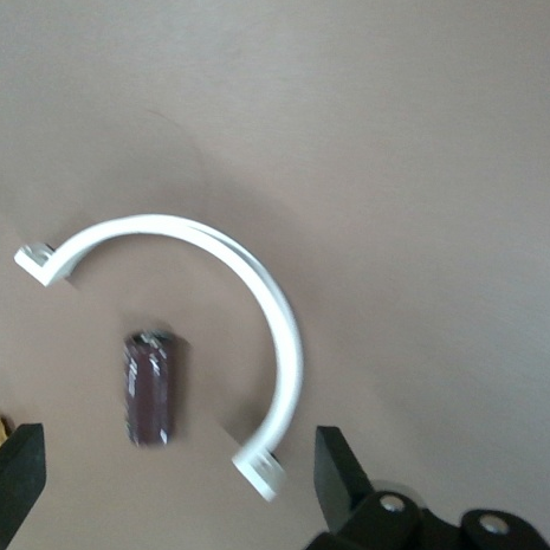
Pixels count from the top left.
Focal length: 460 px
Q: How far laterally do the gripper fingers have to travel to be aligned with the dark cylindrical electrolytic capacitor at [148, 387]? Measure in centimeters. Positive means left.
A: +2
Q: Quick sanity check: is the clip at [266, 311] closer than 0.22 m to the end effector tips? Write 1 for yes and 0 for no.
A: 1
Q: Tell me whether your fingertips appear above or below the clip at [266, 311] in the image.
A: below
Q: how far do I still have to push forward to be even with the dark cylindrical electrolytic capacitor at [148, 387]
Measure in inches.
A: 4
